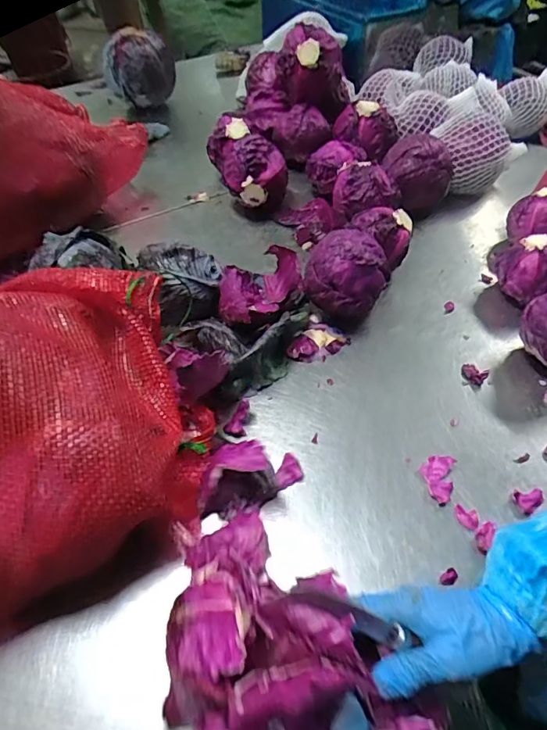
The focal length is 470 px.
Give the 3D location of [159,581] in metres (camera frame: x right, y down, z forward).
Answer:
(-0.108, 0.205, 0.447)

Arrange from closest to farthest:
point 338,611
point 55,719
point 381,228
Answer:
1. point 338,611
2. point 55,719
3. point 381,228

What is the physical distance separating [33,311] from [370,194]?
0.504 m

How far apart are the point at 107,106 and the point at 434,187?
956mm

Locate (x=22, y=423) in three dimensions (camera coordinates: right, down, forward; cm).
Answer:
(-19.7, 4.6, 37.0)

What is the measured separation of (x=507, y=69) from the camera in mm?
1332

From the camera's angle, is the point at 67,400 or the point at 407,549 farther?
the point at 407,549

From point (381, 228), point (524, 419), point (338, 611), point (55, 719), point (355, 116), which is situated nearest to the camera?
point (338, 611)

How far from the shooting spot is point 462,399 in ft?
1.868

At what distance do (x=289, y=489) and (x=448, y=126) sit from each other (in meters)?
0.689

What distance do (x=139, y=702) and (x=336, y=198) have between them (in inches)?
26.39

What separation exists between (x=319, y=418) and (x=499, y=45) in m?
1.291

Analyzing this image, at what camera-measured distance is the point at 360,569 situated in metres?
0.448

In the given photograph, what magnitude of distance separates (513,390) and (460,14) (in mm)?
1090

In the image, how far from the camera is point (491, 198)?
83.9 centimetres

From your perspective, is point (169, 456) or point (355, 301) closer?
point (169, 456)

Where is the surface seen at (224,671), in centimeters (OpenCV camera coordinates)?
(-3.5, 22.0, 33.8)

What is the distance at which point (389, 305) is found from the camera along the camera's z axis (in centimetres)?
67.4

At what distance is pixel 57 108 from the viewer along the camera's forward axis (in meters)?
0.770

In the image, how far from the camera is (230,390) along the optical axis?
0.582 m

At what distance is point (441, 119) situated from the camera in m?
0.831

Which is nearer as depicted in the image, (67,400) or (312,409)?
(67,400)

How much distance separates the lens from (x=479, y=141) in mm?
798
